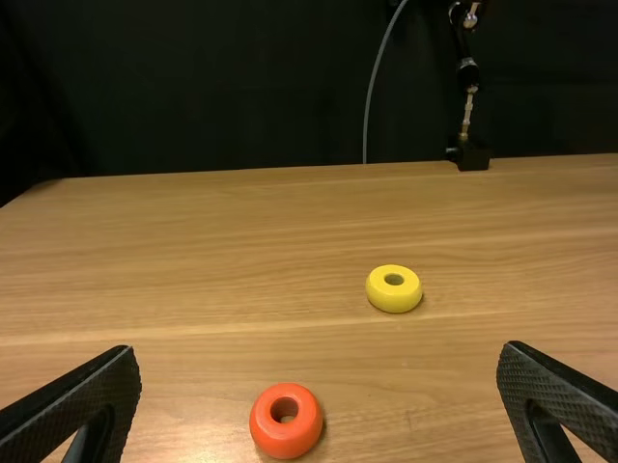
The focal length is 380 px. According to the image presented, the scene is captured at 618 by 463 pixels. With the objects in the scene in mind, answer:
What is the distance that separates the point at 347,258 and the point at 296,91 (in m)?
0.385

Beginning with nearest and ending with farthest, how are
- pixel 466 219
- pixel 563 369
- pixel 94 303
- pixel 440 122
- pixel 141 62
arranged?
pixel 563 369
pixel 94 303
pixel 466 219
pixel 141 62
pixel 440 122

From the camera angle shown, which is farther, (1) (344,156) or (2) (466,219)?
(1) (344,156)

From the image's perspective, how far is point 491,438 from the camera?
222 mm

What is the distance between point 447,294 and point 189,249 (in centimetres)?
26.6

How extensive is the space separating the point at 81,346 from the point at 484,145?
0.576m

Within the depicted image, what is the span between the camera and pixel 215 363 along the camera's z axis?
10.87 inches

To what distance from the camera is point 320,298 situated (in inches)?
13.17

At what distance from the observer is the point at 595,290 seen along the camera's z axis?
0.332 m

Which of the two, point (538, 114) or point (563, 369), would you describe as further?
point (538, 114)

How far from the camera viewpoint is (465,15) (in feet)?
1.540

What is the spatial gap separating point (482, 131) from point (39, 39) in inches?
30.52

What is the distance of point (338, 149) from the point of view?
710mm

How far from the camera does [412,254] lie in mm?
391

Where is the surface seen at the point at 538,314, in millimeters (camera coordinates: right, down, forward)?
(187, 71, 309)

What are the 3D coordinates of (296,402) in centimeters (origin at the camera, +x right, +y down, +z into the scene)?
(-0.9, 10.3, 22.4)

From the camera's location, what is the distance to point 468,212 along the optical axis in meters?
0.464

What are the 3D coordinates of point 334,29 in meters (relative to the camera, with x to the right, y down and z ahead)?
(0.036, -0.324, 0.606)

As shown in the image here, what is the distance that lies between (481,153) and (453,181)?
7.3cm

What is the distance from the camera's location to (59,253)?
41.0 cm

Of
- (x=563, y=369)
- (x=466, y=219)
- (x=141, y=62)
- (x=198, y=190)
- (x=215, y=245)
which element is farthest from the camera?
(x=141, y=62)

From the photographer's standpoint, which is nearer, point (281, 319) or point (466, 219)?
point (281, 319)

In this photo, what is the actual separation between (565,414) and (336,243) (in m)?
0.351
